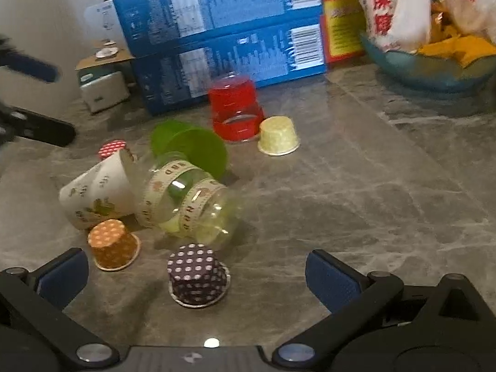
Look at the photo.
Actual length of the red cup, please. 8.2 centimetres
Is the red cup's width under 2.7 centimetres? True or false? False
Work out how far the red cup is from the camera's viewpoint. 40.1 centimetres
